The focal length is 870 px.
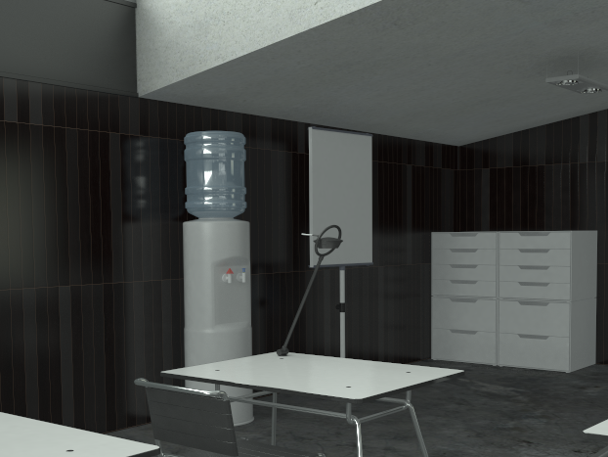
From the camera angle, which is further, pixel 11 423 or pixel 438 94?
pixel 438 94

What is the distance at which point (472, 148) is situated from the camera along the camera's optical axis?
27.3 ft

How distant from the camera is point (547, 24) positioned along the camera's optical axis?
16.2 feet

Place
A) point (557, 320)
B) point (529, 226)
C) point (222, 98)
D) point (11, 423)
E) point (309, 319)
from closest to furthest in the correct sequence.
point (11, 423) → point (222, 98) → point (309, 319) → point (557, 320) → point (529, 226)

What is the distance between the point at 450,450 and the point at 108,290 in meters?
2.13

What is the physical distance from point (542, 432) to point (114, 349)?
2539 mm

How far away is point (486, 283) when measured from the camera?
757 cm

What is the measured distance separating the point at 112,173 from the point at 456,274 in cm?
373

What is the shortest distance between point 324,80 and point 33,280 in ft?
7.03

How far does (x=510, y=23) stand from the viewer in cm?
484

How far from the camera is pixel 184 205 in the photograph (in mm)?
5508

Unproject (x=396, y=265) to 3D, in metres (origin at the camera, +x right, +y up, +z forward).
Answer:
(0.80, -0.32, 7.51)

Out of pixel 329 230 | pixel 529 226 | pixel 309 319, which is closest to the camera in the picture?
pixel 329 230

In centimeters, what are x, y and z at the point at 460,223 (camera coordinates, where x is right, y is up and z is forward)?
(150, 4, 838)

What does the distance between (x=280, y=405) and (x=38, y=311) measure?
6.83ft

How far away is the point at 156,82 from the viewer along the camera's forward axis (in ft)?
16.8

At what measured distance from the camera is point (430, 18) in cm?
455

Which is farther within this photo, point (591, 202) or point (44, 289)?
point (591, 202)

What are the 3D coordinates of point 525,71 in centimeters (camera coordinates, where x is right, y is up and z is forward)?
(148, 104, 592)

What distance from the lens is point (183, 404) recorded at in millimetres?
2698

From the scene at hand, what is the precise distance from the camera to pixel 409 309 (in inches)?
302

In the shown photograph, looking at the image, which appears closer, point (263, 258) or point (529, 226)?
point (263, 258)

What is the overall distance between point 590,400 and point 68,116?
390 centimetres
